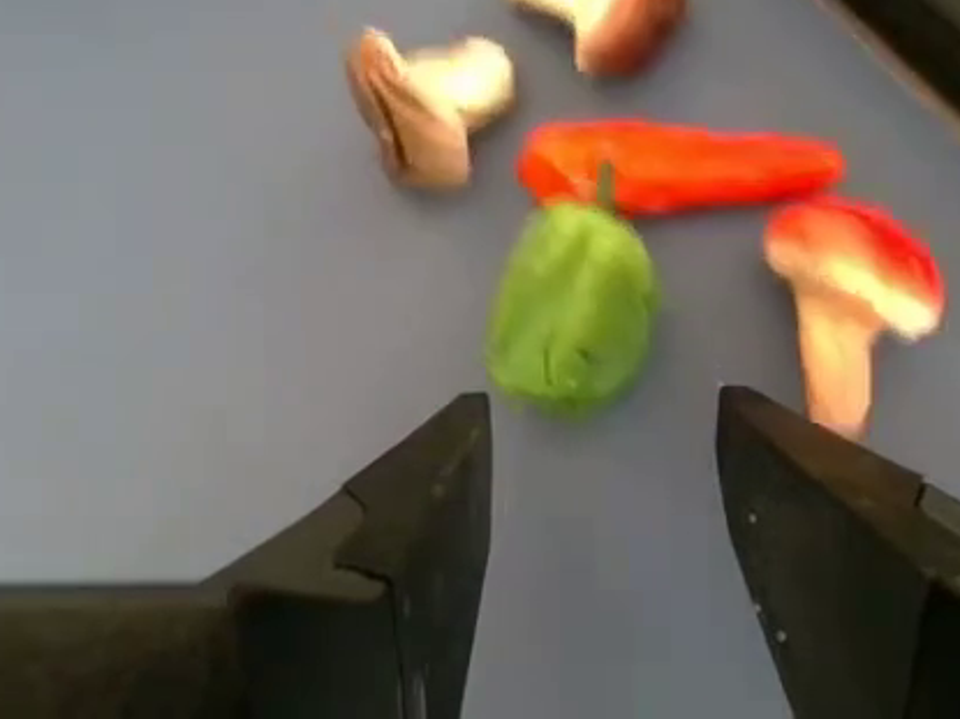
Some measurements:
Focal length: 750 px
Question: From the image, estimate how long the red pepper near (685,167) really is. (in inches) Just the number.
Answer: 2.3

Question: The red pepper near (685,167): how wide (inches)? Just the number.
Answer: 0.6

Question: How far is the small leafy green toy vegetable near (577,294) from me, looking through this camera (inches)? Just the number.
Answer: 4.5

